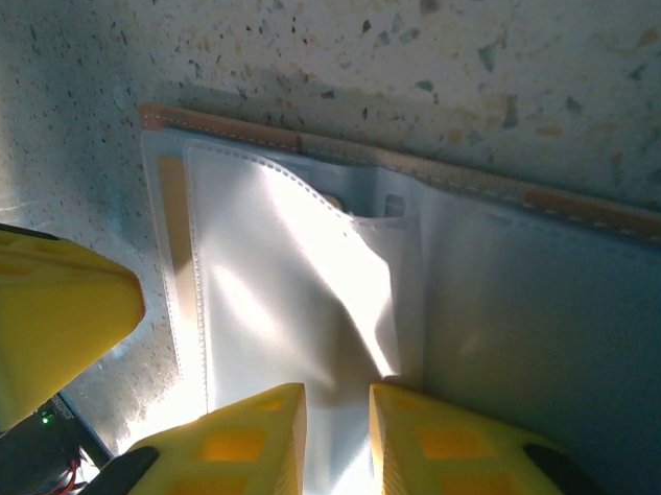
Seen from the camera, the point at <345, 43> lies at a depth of 7.3 centimeters.
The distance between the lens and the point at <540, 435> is 6.9 centimeters.
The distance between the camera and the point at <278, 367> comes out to 11.0 centimeters.
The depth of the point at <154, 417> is 22.0 centimeters.
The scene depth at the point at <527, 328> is 6.3 centimeters.
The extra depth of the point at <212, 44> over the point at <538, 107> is 3.9 centimeters.
